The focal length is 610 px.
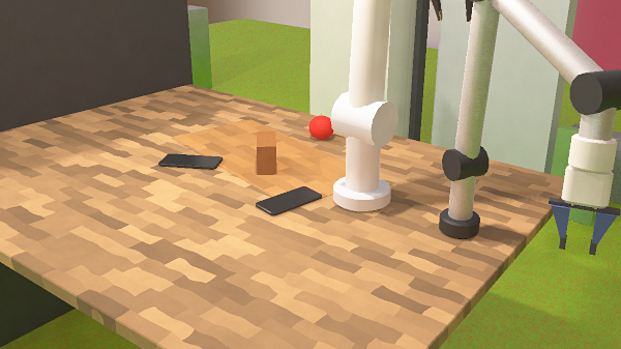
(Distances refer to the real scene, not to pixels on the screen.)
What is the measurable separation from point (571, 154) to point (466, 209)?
1.069 ft

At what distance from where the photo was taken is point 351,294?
1.038m

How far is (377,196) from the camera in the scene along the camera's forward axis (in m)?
1.309

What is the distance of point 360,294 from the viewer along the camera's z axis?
1038 mm

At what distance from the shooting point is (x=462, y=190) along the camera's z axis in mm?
1179

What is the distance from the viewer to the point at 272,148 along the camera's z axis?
1.476m

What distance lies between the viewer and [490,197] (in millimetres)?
1383

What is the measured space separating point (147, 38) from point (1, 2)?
0.478 m

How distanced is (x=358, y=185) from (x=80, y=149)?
2.603ft

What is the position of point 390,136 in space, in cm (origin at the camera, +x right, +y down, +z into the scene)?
(17.2, -8.2, 129.3)

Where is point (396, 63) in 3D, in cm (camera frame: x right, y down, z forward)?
(40.2, -51.6, 278.6)

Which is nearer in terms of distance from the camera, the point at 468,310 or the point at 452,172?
the point at 468,310

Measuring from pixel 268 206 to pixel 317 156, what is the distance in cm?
32.7

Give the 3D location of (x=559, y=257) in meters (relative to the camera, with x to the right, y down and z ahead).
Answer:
(1.008, 0.338, 2.399)

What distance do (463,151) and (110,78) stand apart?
130.2 cm

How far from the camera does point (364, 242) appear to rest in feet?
3.928

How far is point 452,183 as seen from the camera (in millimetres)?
1191

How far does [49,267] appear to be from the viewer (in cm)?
113.0

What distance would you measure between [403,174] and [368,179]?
219mm
